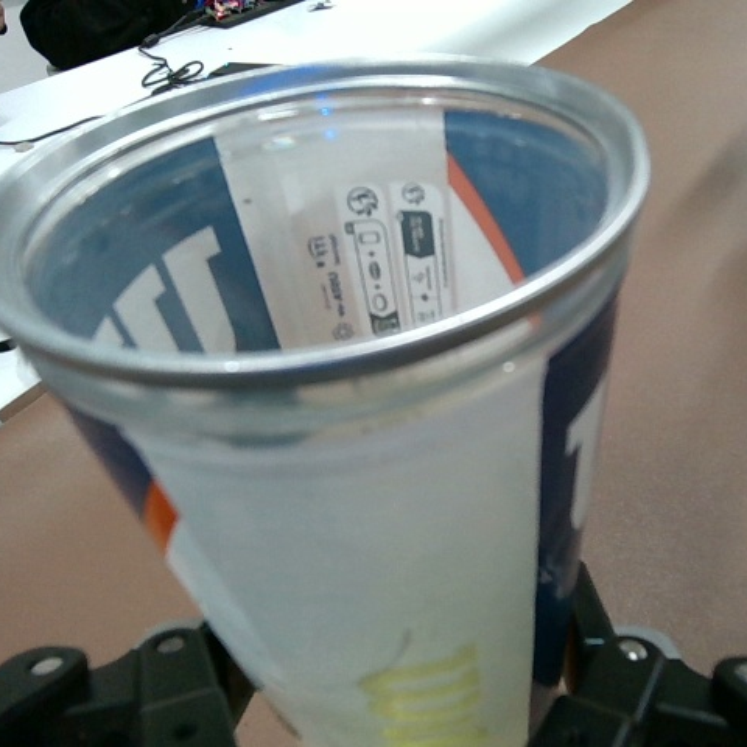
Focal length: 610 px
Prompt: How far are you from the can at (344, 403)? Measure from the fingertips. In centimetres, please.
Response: It's 11.8 cm.

